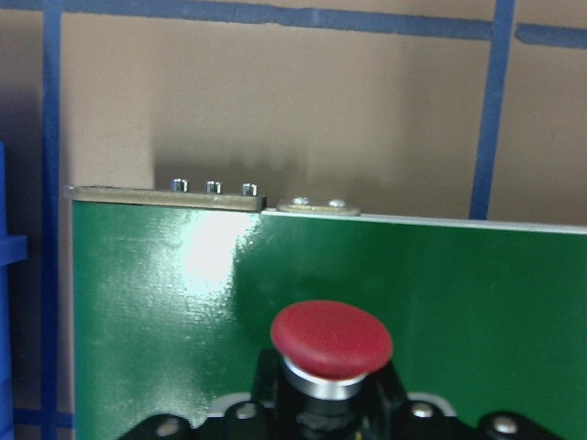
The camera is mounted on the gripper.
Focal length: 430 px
[request] Should the arm shift up or down, in the image from its camera, to be aimed at the red mushroom-capped push button near (331, 339)? Reply in plain English.
[reply] In this camera frame, the fingers aim at the red mushroom-capped push button near (331, 339) once they move up.
[request] Along the viewing direction, how far away is the red mushroom-capped push button near (331, 339) (mm)? Reply in plain English.
[reply] The estimated depth of the red mushroom-capped push button near (331, 339) from the camera is 124 millimetres.
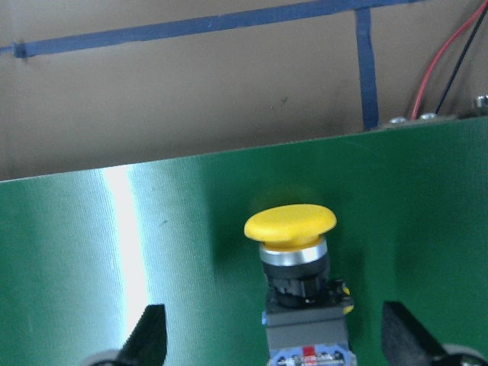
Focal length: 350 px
[request] Should the arm shift up or down, in the image from its camera, to be aimed at the yellow button near (293, 226)? Reply in plain English.
[reply] In this camera frame, the fingers aim at the yellow button near (293, 226) once they move up.
[request] Along the viewing direction, how far away is the yellow button near (293, 226) (mm)? Reply in plain English.
[reply] The estimated depth of the yellow button near (293, 226) from the camera is 152 millimetres.
